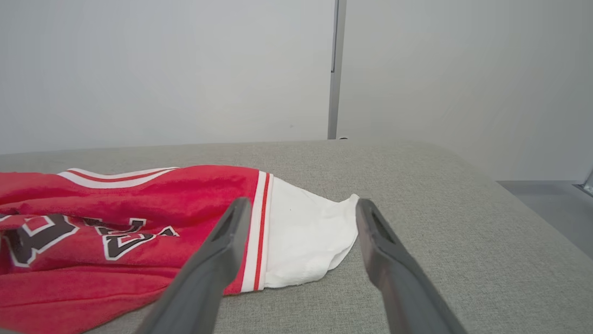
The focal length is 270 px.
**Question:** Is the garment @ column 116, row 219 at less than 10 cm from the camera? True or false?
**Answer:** false

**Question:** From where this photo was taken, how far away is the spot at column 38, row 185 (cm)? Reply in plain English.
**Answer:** Seen from the camera, the spot at column 38, row 185 lies at a depth of 23.0 cm.

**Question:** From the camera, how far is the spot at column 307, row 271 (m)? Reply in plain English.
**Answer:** In camera coordinates, the spot at column 307, row 271 has a depth of 0.216 m.

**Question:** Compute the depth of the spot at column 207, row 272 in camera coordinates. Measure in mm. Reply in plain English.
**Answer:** From the viewpoint of this photo, the spot at column 207, row 272 is 73 mm away.

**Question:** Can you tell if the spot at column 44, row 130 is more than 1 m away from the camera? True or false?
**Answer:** false

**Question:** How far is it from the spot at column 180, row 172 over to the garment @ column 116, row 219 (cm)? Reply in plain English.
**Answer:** Between the spot at column 180, row 172 and the garment @ column 116, row 219, the distance is 6.8 cm.

